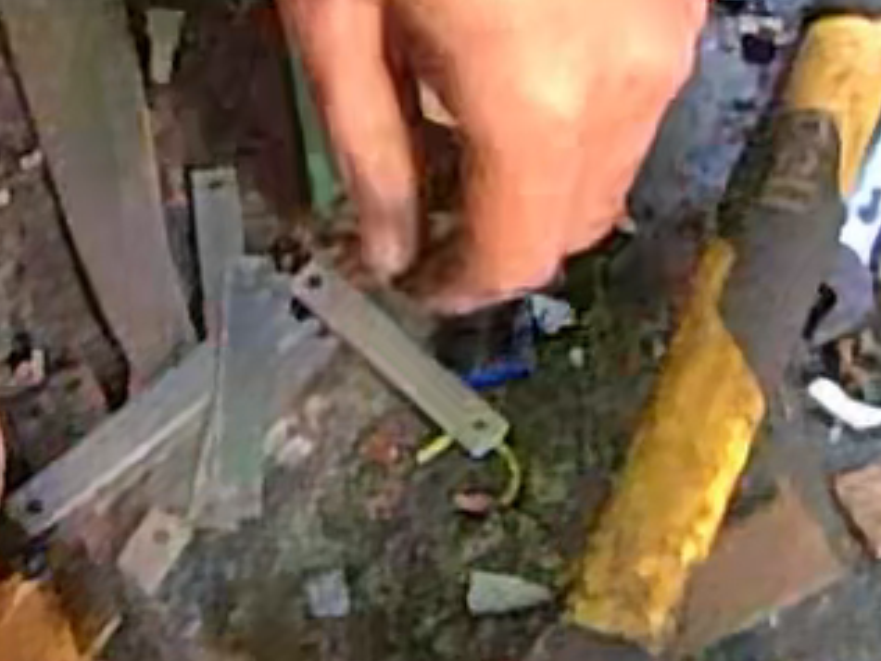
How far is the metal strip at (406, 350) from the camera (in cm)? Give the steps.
Endpoints: (298, 267), (501, 449)
Physical span ≈ 6.3 cm
Span in the image = √((501 − 298)² + (449 − 267)²) = 273 px
Focal length ≈ 1740 px
Distance from the camera = focal length × physical span / span in the image = 1740 × 6.3 / 273 = 40.2 cm
